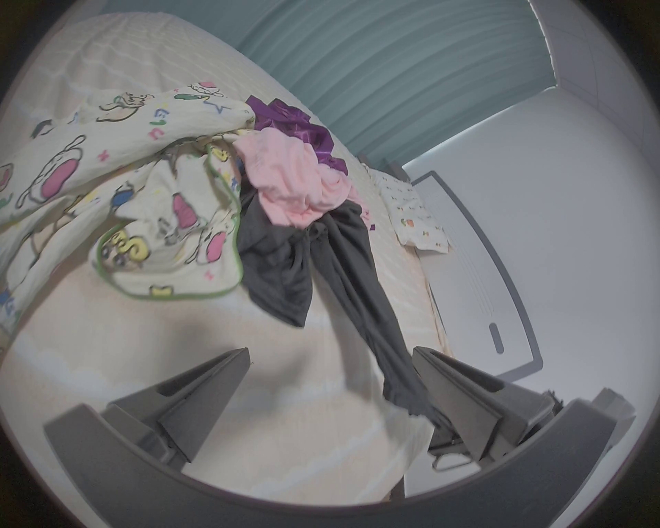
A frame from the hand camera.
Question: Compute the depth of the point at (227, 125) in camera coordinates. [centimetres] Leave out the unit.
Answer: 12.0

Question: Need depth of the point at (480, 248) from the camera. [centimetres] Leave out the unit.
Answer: 81.9

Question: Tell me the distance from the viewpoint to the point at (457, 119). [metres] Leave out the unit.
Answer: 1.085

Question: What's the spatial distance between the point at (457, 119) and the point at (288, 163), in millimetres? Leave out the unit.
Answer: 1904

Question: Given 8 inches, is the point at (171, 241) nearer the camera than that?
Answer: yes

